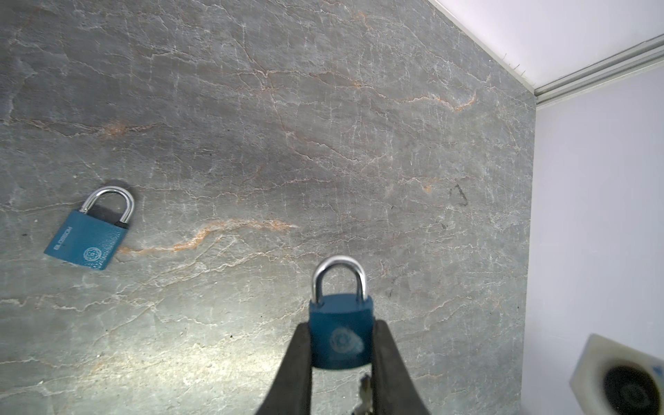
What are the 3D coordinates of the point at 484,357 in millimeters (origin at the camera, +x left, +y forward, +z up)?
(-258, 406, -249)

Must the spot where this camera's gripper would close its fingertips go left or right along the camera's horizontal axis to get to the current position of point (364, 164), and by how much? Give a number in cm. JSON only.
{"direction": "right", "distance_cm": 4.0}

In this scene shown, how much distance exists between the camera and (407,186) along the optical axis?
1.163ft

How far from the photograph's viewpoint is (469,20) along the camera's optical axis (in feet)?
1.466

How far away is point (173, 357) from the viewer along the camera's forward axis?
21.5 centimetres

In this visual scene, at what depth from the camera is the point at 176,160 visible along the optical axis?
226 mm

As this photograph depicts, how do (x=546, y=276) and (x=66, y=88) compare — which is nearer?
(x=66, y=88)

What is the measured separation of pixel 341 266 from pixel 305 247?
7.70 inches

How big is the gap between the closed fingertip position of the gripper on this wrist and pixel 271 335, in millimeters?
192

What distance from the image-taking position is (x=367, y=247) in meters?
0.315

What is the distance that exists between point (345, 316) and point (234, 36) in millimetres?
297

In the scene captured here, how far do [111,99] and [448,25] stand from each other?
0.509 m

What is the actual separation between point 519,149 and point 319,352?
604 mm

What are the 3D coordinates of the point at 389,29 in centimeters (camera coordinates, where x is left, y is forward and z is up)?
(-8.2, 35.9, 25.2)

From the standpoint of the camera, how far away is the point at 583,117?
492 mm

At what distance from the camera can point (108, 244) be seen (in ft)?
0.628

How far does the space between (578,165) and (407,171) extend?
40.6 centimetres

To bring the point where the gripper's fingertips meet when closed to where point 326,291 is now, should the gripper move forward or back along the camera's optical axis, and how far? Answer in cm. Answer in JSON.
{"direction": "forward", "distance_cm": 19.1}

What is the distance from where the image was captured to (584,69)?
50.6 centimetres

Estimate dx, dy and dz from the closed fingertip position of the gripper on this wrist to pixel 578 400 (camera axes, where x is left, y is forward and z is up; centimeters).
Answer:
(-10.5, 0.6, -2.9)

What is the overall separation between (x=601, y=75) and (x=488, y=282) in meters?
0.475

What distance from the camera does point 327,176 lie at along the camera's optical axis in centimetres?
29.6

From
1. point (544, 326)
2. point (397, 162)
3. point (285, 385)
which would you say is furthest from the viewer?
point (544, 326)

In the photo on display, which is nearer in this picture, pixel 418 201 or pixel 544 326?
pixel 418 201

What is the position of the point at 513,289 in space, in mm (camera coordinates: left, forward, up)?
(-348, 458, -156)

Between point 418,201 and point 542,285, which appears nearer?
point 418,201

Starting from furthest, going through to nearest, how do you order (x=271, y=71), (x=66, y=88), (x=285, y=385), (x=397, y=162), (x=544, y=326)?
(x=544, y=326) > (x=397, y=162) > (x=271, y=71) > (x=66, y=88) > (x=285, y=385)
